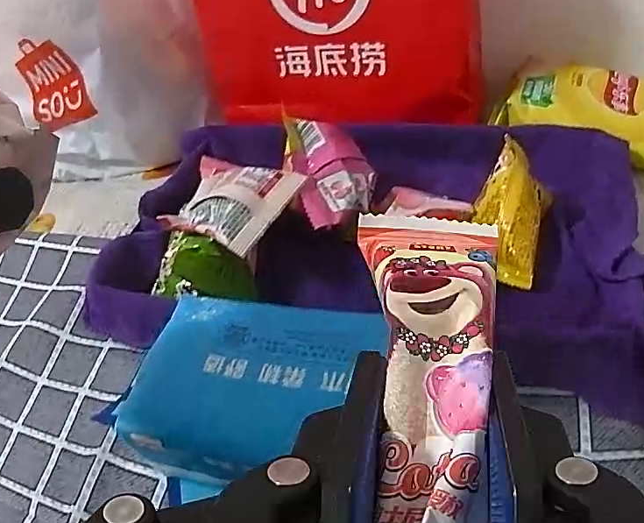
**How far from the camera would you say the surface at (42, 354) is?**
Approx. 34.7 centimetres.

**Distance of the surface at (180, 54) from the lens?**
Approx. 46.2 centimetres.

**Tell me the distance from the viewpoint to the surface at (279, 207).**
Approx. 31.0 centimetres.

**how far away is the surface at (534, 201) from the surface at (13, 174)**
Approx. 27.9 centimetres.

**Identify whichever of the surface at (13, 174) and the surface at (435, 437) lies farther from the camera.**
The surface at (13, 174).

